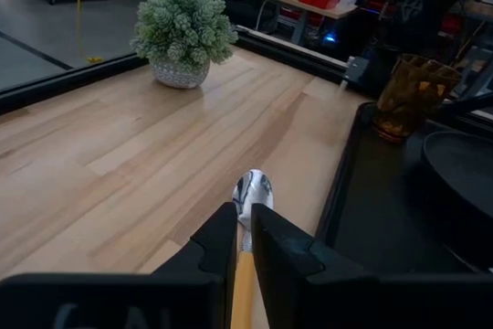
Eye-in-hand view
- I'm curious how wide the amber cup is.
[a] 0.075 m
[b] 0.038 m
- a
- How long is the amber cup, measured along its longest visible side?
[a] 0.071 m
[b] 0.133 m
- b
